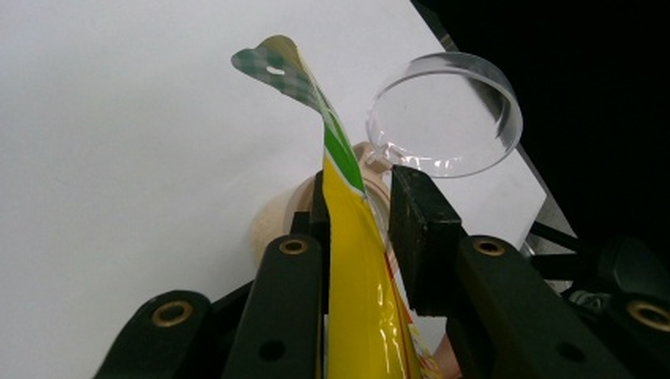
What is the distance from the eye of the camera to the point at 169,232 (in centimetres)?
24.2

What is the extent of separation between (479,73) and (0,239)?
276 millimetres

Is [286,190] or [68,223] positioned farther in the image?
[286,190]

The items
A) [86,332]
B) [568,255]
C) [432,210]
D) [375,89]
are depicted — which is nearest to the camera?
[432,210]

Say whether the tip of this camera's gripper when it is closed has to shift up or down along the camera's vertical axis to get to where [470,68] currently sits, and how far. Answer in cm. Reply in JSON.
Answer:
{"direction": "up", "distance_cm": 5.7}

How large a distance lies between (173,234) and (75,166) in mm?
75

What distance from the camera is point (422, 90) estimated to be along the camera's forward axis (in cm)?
18.0

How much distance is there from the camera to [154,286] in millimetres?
231

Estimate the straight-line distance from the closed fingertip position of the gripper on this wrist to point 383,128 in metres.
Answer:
0.098

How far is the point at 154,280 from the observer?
0.760 feet

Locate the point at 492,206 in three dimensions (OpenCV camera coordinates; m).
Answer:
(0.189, 0.020, 0.411)

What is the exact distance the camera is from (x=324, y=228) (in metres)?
0.090

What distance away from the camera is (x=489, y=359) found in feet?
0.210

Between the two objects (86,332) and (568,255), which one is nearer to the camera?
(86,332)

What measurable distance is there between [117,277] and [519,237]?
1.381 feet

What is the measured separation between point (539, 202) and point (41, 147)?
52.2 centimetres

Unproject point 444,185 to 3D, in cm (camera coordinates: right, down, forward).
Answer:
(12.2, -0.5, 38.1)

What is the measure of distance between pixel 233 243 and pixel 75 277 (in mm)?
99

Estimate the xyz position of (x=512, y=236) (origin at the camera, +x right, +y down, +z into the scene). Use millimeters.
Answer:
(218, 57, 419)

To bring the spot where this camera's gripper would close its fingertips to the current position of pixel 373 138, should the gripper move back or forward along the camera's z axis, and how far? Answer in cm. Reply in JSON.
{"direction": "forward", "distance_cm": 8.9}

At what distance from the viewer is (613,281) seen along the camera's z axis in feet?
1.184

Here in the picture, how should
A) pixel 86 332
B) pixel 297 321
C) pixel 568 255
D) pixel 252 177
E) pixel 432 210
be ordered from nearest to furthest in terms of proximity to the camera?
pixel 297 321 → pixel 432 210 → pixel 86 332 → pixel 252 177 → pixel 568 255

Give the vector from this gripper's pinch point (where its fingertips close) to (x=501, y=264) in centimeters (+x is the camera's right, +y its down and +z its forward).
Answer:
(2.3, 1.3, -4.5)

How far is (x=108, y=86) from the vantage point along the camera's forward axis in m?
0.241

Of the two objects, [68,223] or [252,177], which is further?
[252,177]

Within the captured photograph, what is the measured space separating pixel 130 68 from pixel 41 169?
0.091m

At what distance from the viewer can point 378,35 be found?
0.378m
